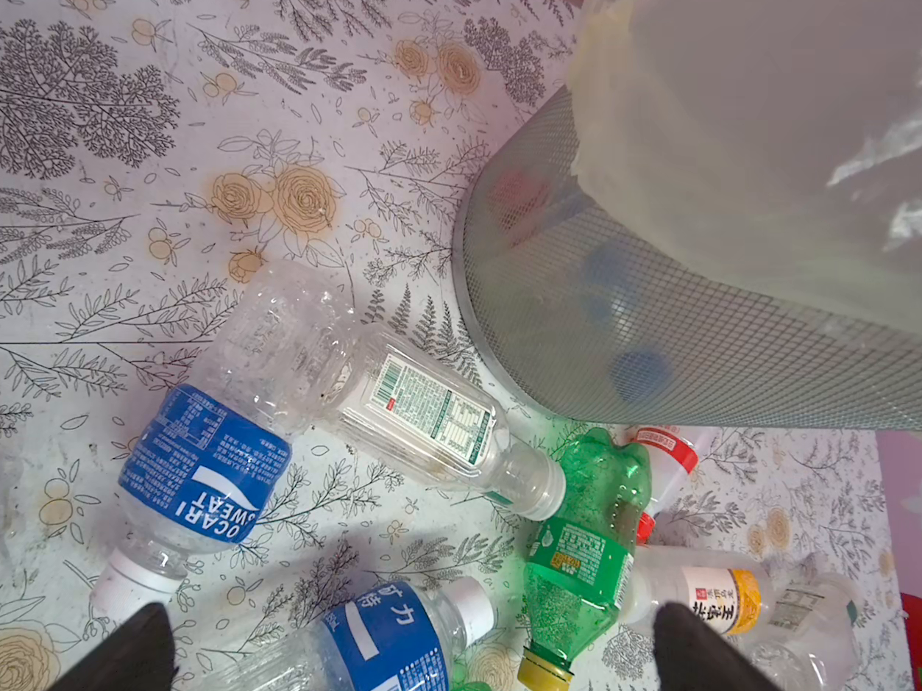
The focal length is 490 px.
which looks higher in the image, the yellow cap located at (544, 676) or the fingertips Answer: the fingertips
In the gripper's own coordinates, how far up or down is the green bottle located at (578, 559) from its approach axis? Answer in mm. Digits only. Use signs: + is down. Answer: 160
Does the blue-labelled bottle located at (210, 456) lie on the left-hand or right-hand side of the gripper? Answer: left
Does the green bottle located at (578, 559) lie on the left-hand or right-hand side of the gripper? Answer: right
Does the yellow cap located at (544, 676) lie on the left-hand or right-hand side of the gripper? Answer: right
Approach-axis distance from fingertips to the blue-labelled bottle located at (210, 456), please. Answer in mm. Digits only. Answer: 107
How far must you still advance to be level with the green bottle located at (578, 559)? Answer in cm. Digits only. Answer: 15.7
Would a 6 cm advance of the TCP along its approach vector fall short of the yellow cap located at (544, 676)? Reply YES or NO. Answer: YES
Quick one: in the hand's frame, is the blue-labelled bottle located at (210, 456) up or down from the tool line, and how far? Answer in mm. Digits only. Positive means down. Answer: 44
